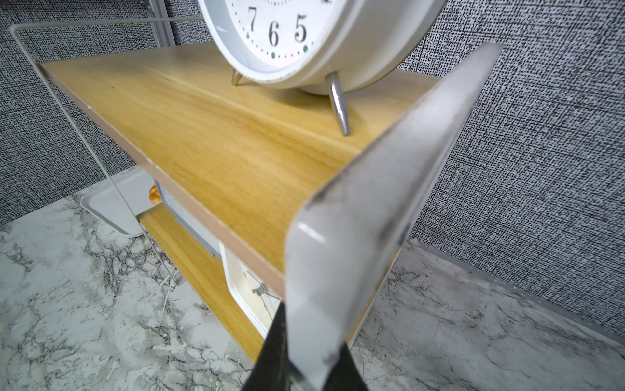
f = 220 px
the depth at pixel x=84, y=159 in cm? A rough figure will do. Answer in a sentence.
=> It's 63 cm away.
the depth at pixel x=224, y=364 in cm? A rough figure will do. Answer in a sentence.
=> It's 31 cm away.
the depth at pixel x=497, y=242 in cm? A rough figure will do. Answer in a sentence.
=> It's 42 cm away.
the depth at pixel x=112, y=286 in cm? A rough figure will do. Answer in a sentence.
=> It's 39 cm away.
the depth at pixel x=82, y=262 in cm? A rough figure will do. Answer in a sentence.
=> It's 42 cm away.
the depth at pixel x=174, y=90 in cm? A rough figure will do. Answer in a sentence.
=> It's 15 cm away.
Along the viewing direction, how far away is pixel x=115, y=379 in cm? A rough figure will do. Answer in a sentence.
=> I'd say 30 cm.
Estimate, in the real 3D scene, the distance from pixel x=497, y=242 to pixel x=84, y=159. [cm] A rough figure will do. Answer in a sentence.
=> That's roughly 104 cm.
